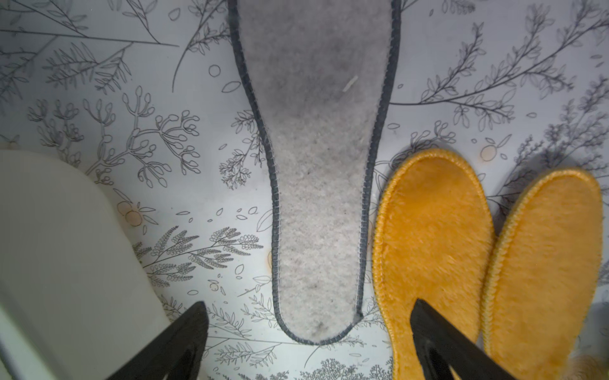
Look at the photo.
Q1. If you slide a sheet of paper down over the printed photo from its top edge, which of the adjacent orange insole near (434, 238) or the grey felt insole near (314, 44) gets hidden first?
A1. the grey felt insole

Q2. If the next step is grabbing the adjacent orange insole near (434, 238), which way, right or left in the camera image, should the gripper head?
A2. right

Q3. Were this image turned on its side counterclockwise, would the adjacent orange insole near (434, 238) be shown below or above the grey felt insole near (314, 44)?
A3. above

